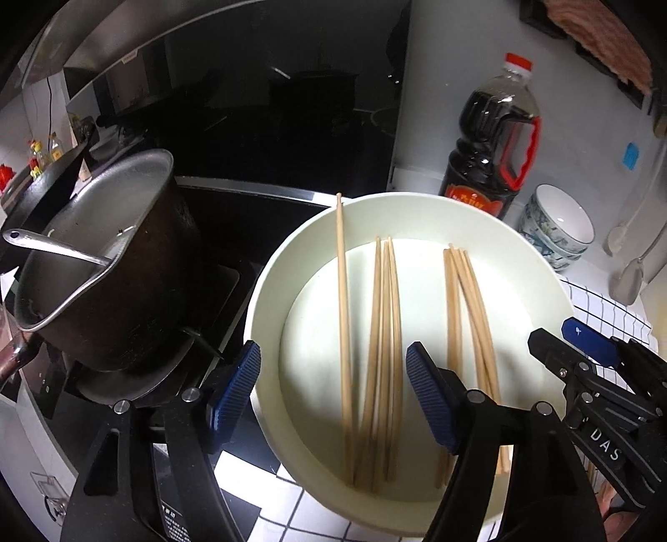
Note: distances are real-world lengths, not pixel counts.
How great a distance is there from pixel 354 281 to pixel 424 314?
0.074 metres

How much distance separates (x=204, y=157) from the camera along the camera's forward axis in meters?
0.357

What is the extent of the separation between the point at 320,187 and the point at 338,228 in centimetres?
16.2

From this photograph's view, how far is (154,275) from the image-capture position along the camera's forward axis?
0.434 ft

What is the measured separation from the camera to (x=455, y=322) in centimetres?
21.4

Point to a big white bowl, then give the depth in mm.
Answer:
[541,274], 199 mm

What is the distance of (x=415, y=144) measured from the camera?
13.00 inches

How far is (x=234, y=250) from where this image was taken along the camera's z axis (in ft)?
0.984

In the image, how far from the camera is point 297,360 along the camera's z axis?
0.643 feet

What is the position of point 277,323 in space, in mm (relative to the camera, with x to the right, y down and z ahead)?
(-45, 36, 199)

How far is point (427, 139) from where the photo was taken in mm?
317

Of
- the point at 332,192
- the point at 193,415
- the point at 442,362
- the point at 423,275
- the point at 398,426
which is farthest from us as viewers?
the point at 332,192

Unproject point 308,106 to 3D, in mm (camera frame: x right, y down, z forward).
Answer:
(-30, -205, 255)

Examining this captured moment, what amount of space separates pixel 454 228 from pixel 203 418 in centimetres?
27.6

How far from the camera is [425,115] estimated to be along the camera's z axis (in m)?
0.289

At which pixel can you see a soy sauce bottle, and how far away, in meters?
[492, 154], 0.213 meters

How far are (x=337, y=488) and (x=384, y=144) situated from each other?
331 mm

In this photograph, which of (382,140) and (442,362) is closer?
(442,362)

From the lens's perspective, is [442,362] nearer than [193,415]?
No

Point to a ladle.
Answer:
(50, 243)
